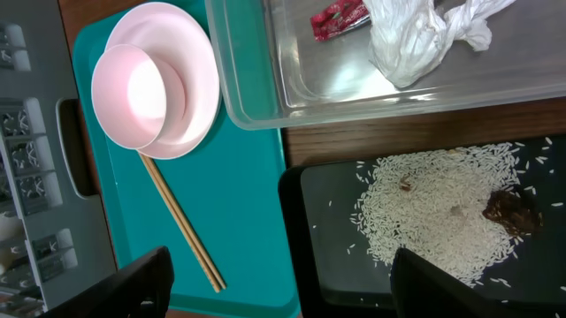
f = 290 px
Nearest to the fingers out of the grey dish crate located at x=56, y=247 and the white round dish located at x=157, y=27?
The white round dish.
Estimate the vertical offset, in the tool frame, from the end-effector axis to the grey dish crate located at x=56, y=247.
Down 8.3 inches.
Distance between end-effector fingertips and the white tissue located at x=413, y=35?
Around 7.8 inches.
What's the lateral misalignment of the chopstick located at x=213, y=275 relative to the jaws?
Left 3.7 inches.
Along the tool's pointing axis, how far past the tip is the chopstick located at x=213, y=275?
Around 8.5 inches.
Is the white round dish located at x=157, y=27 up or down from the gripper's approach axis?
Up.
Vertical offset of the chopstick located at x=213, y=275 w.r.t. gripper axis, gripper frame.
Down 9.3 inches.
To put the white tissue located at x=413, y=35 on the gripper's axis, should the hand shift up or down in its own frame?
Up.
